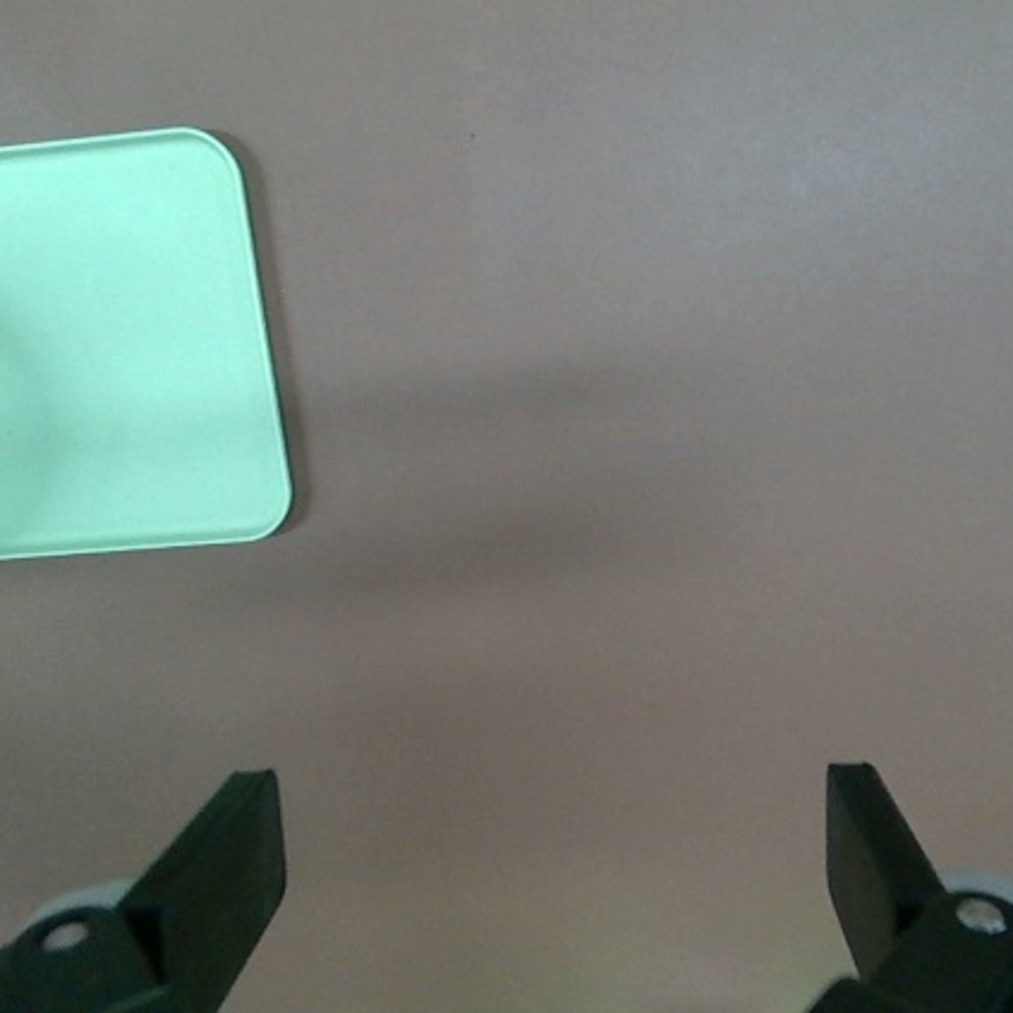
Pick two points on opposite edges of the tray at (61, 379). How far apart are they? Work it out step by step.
Actual size ≈ 27.0 cm
Edges: (39, 144), (69, 552)
Size in pixels = √((69 - 39)² + (552 - 144)²) = 409 px
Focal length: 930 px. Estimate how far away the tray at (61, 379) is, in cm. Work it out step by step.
Depth = focal length × actual size / size in pixels = 930 × 27.0 / 409 = 61.4 cm
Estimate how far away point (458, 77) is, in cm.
55.8
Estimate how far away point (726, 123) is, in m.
0.55
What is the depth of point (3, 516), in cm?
63.0
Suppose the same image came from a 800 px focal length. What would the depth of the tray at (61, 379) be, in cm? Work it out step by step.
Depth = focal length × actual size / size in pixels = 800 × 27.0 / 409 = 52.8 cm
